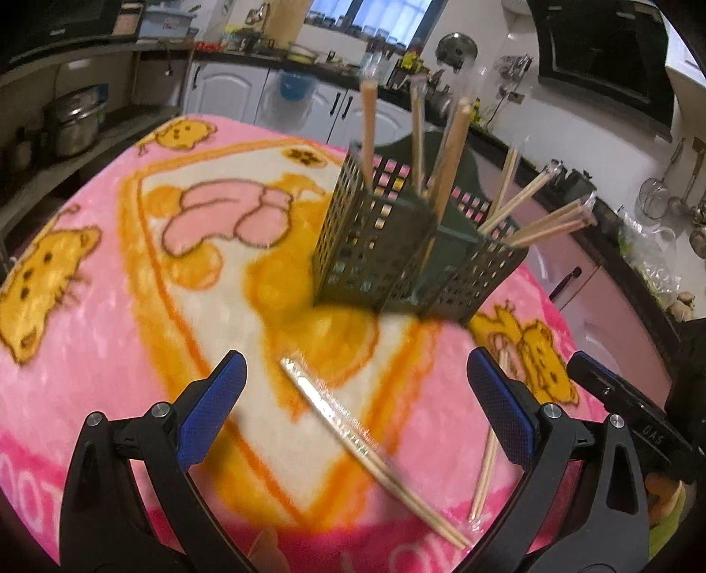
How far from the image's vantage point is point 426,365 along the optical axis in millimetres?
222

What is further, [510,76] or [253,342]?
[510,76]

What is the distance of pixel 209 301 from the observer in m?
0.188

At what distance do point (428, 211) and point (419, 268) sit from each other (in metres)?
0.064

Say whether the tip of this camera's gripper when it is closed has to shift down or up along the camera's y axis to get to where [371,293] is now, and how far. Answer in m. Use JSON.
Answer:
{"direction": "up", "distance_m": 0.024}

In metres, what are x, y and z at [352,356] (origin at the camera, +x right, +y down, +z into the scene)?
(0.000, 0.058, 0.203)

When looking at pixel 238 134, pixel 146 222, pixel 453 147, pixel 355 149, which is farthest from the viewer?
pixel 238 134

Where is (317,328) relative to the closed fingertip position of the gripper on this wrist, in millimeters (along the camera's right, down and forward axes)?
(-27, 2, 80)

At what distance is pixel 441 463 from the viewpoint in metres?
0.158

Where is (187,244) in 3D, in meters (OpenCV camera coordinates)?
(-0.154, -0.034, 0.218)

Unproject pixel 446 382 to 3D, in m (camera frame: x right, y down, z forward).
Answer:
(0.081, 0.089, 0.215)

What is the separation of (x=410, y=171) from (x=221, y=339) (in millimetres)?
208

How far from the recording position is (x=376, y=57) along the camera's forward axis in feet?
4.454

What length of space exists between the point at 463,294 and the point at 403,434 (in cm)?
14.7

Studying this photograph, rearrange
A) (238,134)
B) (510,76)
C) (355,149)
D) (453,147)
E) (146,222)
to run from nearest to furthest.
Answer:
(453,147), (355,149), (146,222), (238,134), (510,76)

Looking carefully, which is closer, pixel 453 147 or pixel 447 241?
pixel 453 147

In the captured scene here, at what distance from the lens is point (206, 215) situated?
0.838ft

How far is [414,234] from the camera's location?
0.636ft

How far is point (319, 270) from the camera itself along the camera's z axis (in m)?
0.233

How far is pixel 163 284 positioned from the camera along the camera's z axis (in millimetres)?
180

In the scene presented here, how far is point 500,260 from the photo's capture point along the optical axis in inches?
8.81

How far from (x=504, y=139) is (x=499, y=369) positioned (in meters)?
1.741

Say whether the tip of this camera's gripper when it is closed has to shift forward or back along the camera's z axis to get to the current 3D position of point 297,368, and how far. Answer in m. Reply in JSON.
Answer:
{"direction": "forward", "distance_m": 0.046}

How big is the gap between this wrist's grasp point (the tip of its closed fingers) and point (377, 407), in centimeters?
7.5

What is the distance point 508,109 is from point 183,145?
179.5 centimetres

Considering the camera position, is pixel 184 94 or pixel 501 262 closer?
pixel 501 262

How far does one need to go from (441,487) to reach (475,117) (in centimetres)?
190.4
